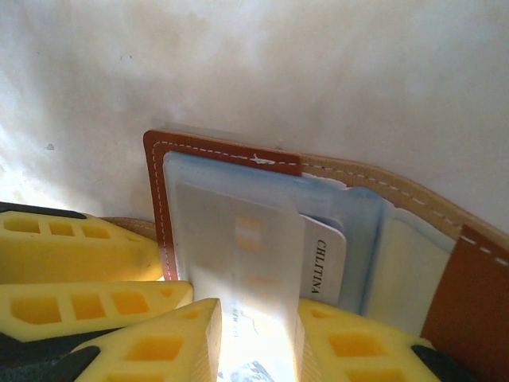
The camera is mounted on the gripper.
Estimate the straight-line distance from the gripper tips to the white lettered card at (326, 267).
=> 1.0 in.
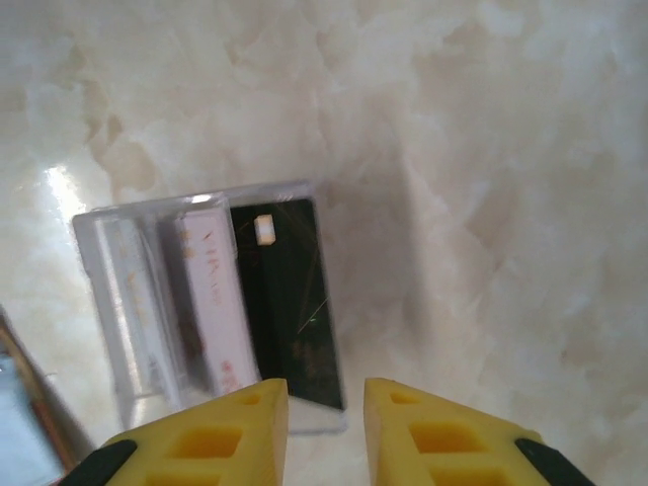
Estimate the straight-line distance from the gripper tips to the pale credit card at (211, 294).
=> 3.5 in.
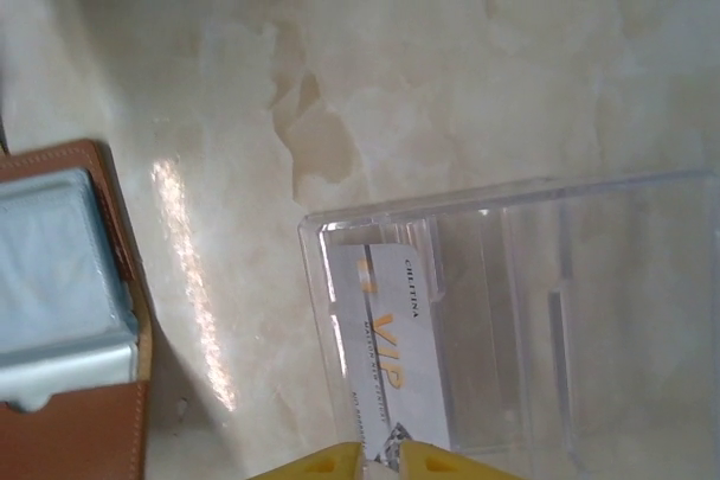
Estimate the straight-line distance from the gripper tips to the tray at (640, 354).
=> 5.3 in.
